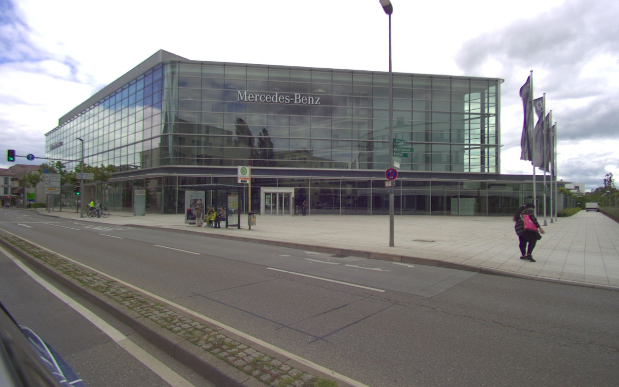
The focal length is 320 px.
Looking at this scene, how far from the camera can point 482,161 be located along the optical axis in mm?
56026

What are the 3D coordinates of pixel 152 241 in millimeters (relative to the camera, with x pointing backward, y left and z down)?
(-11026, 5205, 1616)

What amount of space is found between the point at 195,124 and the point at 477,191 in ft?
195

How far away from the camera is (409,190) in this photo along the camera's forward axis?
58.9 meters

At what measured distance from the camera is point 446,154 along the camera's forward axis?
46795mm

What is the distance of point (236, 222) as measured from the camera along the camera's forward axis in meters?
20.3

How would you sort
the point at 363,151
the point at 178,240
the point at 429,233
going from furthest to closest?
the point at 363,151 → the point at 429,233 → the point at 178,240

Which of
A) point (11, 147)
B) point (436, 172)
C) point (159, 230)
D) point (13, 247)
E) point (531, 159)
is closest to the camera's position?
point (13, 247)

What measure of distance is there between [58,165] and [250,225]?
4816 cm

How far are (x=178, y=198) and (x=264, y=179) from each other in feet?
30.9

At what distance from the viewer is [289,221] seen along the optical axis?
22.3 m

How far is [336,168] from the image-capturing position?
36.6m

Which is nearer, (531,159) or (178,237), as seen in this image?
(178,237)

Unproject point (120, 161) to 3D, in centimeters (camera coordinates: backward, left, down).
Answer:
(-4312, 2476, -401)

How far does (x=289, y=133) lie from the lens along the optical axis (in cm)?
3571

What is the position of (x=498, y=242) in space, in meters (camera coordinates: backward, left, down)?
(-10.58, -6.37, 1.61)

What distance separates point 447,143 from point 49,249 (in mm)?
58269

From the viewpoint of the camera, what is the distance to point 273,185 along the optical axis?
35.1 metres

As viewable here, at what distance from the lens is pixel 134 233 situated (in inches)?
532

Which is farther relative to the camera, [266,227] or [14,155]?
[14,155]

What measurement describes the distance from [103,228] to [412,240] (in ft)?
47.2

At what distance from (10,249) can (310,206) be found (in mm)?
28732

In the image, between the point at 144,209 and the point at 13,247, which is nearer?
the point at 13,247
